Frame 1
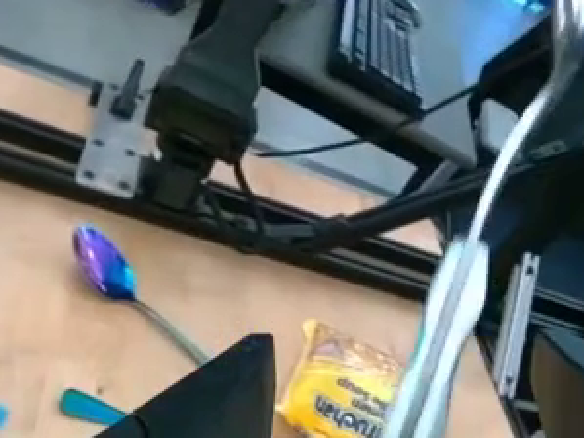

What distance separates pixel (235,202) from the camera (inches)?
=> Measured from the camera, pixel (235,202) is 25.6 inches away.
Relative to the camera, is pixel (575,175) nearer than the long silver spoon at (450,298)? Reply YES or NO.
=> NO
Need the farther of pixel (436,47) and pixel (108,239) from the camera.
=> Of pixel (436,47) and pixel (108,239), the camera is farther from pixel (436,47).
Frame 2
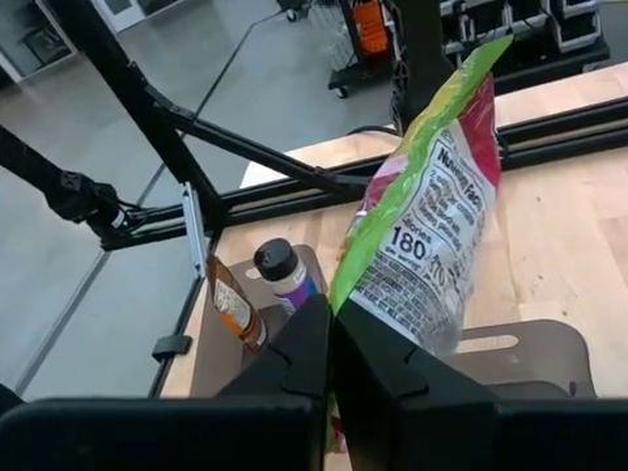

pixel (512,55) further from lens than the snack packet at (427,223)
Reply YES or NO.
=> YES
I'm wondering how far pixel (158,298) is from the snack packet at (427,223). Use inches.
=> Between the snack packet at (427,223) and pixel (158,298), the distance is 80.9 inches.
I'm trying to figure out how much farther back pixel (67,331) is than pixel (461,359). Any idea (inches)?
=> From the camera, pixel (67,331) is more distant than pixel (461,359) by 66.3 inches.
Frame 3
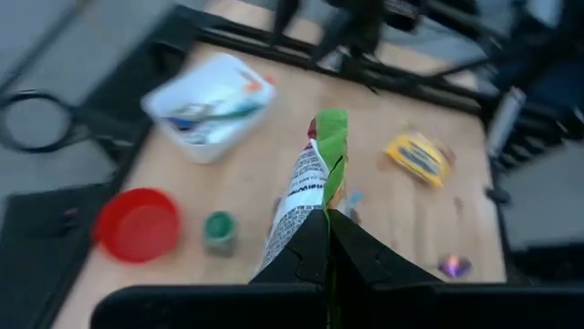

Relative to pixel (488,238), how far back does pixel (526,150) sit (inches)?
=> From the viewpoint, pixel (526,150) is farther than pixel (488,238) by approximately 8.2 inches.
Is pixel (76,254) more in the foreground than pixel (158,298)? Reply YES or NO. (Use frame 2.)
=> NO
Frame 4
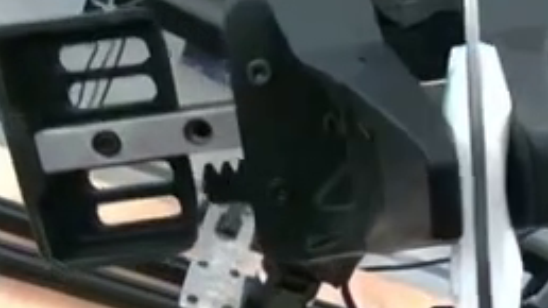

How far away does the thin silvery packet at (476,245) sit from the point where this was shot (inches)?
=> The depth at the thin silvery packet at (476,245) is 3.5 inches.
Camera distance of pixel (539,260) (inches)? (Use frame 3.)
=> Looking through the camera, pixel (539,260) is about 33.5 inches away.
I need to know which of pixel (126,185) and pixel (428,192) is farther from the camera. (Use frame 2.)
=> Of the two, pixel (126,185) and pixel (428,192), the farther is pixel (126,185).
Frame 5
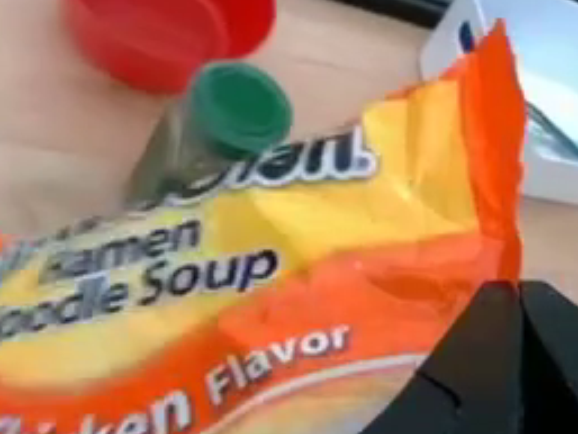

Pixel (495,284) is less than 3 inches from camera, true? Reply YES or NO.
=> NO
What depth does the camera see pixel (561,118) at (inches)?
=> From the viewpoint of this photo, pixel (561,118) is 22.3 inches away.
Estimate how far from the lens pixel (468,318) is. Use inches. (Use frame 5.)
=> Relative to the camera, pixel (468,318) sits at a depth of 3.5 inches.
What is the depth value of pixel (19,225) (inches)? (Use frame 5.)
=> The camera sees pixel (19,225) at a depth of 14.2 inches.
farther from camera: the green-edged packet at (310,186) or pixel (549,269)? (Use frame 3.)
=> Of the two, the green-edged packet at (310,186) and pixel (549,269), the farther is pixel (549,269).
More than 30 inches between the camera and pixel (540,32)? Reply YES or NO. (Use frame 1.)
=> YES
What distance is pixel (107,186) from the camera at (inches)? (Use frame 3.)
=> Relative to the camera, pixel (107,186) sits at a depth of 19.1 inches.
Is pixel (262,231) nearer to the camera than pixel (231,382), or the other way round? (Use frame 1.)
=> Depth-wise, of pixel (231,382) and pixel (262,231), the nearer is pixel (231,382).
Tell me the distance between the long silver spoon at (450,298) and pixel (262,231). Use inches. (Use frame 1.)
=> In the real scene, the long silver spoon at (450,298) and pixel (262,231) are separated by 20.8 inches, point to point.
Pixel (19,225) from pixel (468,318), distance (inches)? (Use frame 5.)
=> Between pixel (19,225) and pixel (468,318), the distance is 12.1 inches.
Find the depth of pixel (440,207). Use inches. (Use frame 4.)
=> The camera is separated from pixel (440,207) by 3.5 inches.
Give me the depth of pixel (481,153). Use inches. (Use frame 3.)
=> Pixel (481,153) appears at a camera distance of 27.2 inches.
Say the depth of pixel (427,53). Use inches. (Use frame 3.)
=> Seen from the camera, pixel (427,53) lies at a depth of 32.2 inches.
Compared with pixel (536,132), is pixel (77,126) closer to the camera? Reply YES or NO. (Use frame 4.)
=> NO
